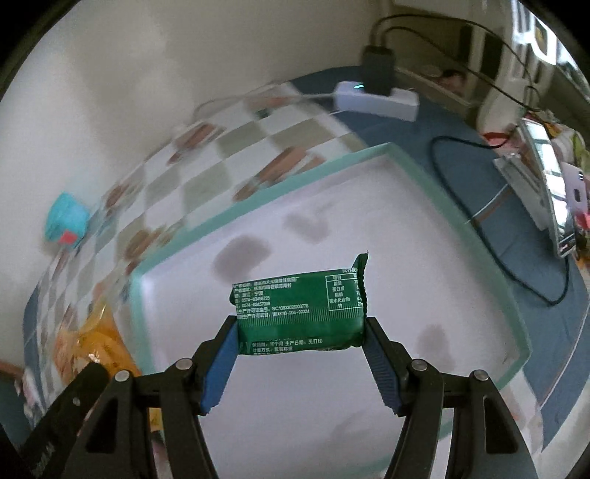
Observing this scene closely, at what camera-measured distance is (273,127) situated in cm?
27.1

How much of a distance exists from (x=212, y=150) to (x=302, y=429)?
0.34 m

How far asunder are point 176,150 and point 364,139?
28.8 cm

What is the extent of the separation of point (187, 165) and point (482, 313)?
0.39 m

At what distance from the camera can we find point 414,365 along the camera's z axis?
7.1cm

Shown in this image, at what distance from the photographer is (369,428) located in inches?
5.04

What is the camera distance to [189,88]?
0.27 meters

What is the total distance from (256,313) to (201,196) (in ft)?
0.64

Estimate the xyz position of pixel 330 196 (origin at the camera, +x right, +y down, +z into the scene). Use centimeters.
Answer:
(3.0, -6.0, 20.8)

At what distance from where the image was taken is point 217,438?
14.0 cm

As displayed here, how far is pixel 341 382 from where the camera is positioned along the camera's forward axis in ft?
0.48

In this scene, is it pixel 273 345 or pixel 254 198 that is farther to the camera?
pixel 254 198

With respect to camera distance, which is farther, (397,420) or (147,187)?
(147,187)

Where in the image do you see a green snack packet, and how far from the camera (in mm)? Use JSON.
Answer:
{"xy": [298, 313], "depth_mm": 109}

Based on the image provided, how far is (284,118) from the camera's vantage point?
277 mm

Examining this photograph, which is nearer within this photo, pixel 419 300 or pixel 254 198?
pixel 419 300

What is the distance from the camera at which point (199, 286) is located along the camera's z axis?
0.20 metres

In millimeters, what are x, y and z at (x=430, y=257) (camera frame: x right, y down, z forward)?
(110, -2, 167)
